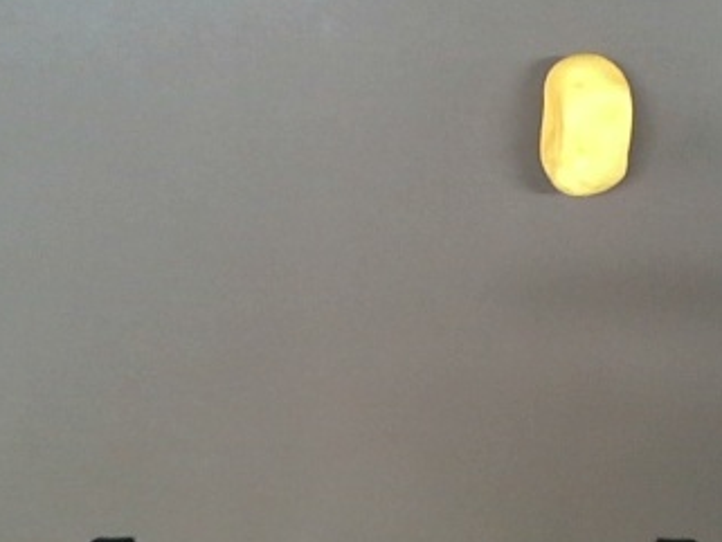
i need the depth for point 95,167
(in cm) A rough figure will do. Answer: Maybe 64 cm.
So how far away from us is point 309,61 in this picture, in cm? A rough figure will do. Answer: It's 60 cm away.
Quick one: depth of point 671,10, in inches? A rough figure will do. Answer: Maybe 22 in.
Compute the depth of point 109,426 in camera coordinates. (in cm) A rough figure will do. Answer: 70 cm, roughly.
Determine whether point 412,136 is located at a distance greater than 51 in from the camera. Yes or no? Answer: no
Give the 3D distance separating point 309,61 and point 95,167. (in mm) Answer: Roughly 172 mm.
